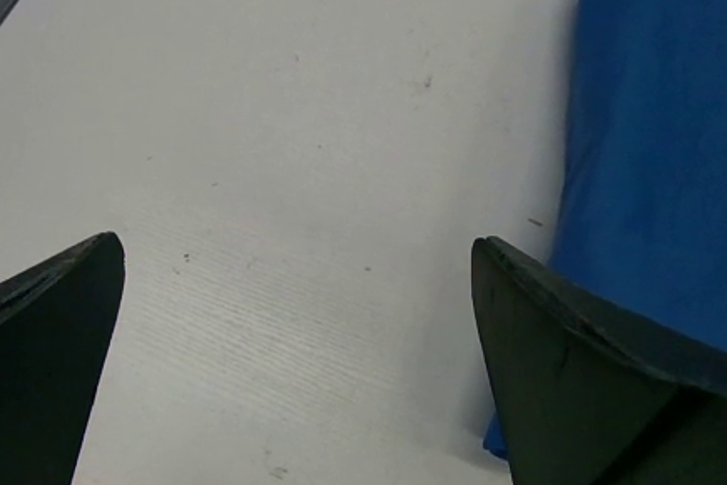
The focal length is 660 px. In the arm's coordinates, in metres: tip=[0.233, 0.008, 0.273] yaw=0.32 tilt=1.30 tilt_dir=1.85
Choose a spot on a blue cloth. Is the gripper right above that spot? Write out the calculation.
Blue cloth: pixel (709, 216)
Where the gripper would land: (251, 375)
Gap right in the picture ≈ 0.263 m
Gap up in the picture ≈ 0.090 m
Picture right, in the arm's axes = (cos(yaw), sin(yaw)) = (cos(0.32), sin(0.32)) = (0.949, 0.315)
Picture up, in the arm's axes = (-sin(yaw), cos(yaw)) = (-0.315, 0.949)
Move = gap right × picture right + gap up × picture up = 0.263 × (0.949, 0.315) + 0.090 × (-0.315, 0.949) = (0.221, 0.168) m
New position = tip + move = (0.233, 0.008) + (0.221, 0.168) = (0.454, 0.176) m
Distance to move = √(0.221² + 0.168²) = 0.278 m
Lined up (within 0.02 m)? 0.278 ≥ 0.02, so no
